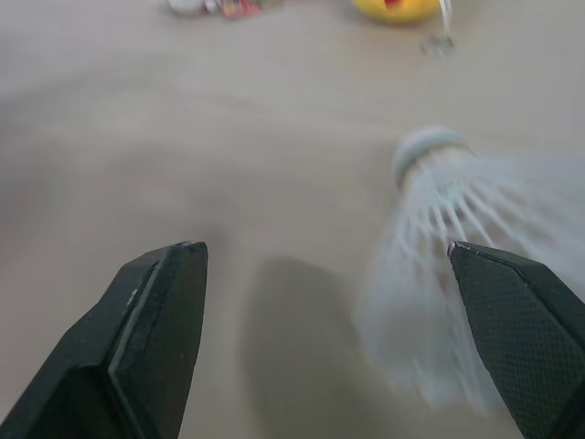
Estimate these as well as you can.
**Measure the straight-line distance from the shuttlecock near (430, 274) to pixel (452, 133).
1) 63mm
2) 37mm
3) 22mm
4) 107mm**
1

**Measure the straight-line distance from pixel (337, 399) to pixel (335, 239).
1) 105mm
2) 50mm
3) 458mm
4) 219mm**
2

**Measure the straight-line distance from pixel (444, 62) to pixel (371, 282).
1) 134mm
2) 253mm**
1

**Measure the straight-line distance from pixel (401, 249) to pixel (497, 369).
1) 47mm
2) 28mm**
1

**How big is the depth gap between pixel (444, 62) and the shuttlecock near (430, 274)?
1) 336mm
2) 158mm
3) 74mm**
3

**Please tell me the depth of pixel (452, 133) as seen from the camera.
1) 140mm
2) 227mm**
1

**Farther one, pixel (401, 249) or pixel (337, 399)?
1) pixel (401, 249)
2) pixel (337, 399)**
1

